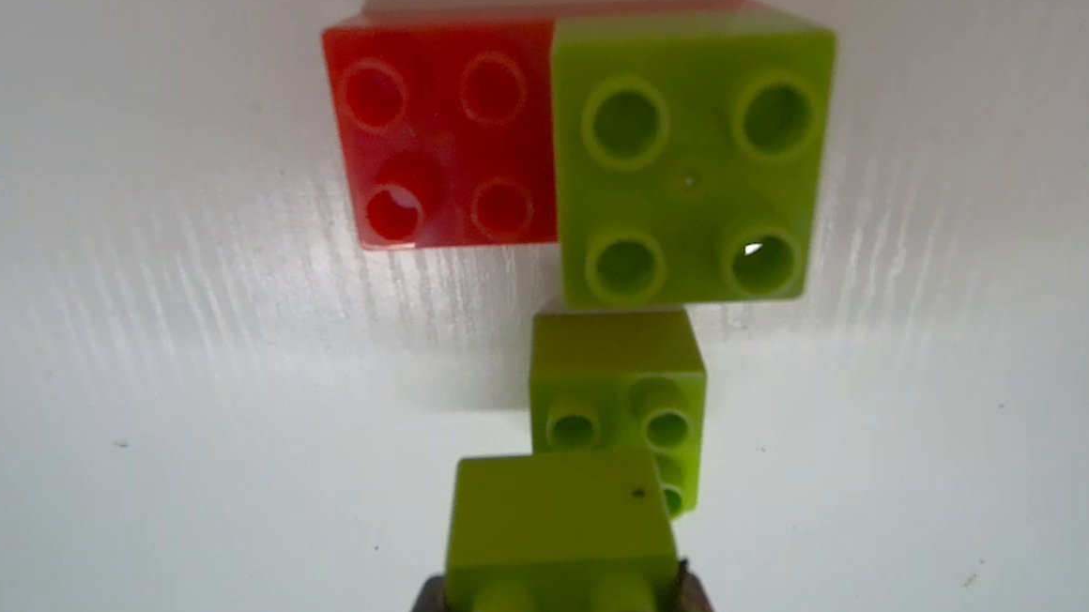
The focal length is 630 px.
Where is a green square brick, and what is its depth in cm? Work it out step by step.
Location: (560, 551)
Endpoints: (447, 600), (674, 585)
Size in the image = sqrt((674 - 447)^2 + (600 - 585)^2) = 227 px
Real size: about 3.1 cm
Depth = focal length * real size / size in the image = 630 * 3.1 / 227 = 8.6 cm
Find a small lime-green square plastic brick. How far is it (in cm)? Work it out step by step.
Location: (686, 98)
Endpoints: (556, 163), (822, 151)
Size in the image = sqrt((822 - 556)^2 + (163 - 151)^2) = 266 px
Real size: about 3.2 cm
Depth = focal length * real size / size in the image = 630 * 3.2 / 266 = 7.6 cm
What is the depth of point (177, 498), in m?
0.142
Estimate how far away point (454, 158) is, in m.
0.090
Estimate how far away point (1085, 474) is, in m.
0.149
